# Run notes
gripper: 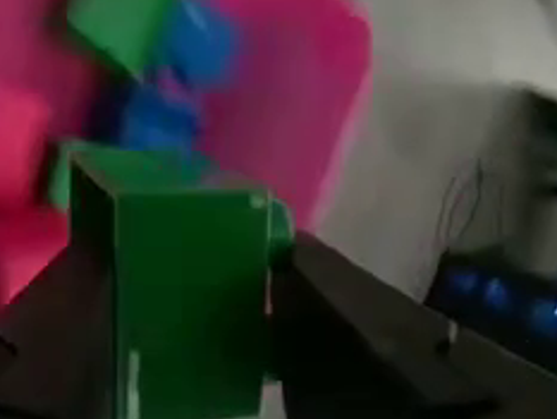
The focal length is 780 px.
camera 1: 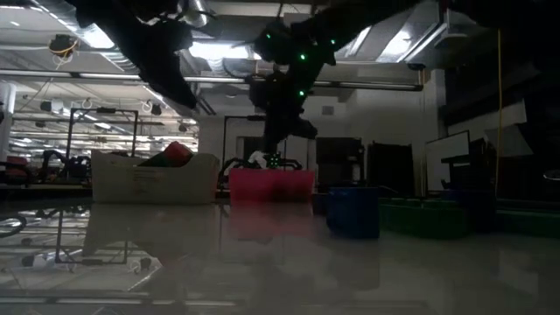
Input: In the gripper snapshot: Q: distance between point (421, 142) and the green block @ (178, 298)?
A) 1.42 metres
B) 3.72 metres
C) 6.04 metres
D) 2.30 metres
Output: D
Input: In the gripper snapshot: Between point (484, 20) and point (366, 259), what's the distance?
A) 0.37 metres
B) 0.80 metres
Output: B
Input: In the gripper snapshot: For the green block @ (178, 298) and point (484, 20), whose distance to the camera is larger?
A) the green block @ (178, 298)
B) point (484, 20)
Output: B
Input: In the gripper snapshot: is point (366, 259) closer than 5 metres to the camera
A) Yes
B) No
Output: A
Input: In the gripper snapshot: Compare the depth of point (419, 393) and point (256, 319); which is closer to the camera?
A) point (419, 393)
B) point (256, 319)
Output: A
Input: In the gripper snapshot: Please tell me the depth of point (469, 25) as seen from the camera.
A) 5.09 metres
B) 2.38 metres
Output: B
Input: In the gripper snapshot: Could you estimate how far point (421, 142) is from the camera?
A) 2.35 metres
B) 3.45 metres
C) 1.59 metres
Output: A
